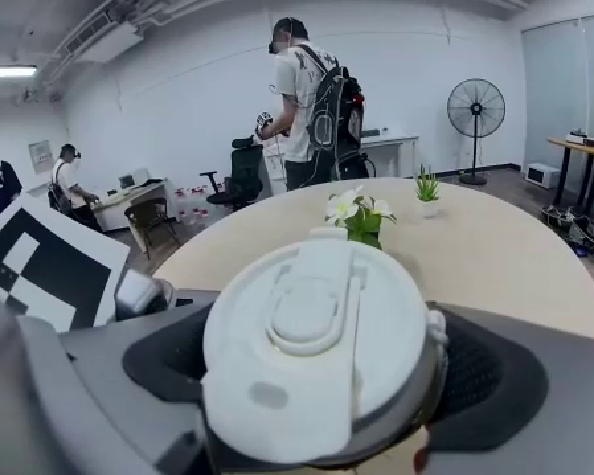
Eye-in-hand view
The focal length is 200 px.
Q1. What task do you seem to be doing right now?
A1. I seem to be gripping a container with a white lid, perhaps to move it or place it on the table.

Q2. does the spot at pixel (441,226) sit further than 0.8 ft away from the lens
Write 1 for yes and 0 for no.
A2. 1

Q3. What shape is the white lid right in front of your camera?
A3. Round

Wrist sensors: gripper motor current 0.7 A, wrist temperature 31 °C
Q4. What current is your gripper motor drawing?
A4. My gripper motor is drawing 0.7 A.

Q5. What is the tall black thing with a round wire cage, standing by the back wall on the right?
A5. It is a pedestal fan.

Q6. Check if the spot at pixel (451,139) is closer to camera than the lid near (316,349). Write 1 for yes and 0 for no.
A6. 0

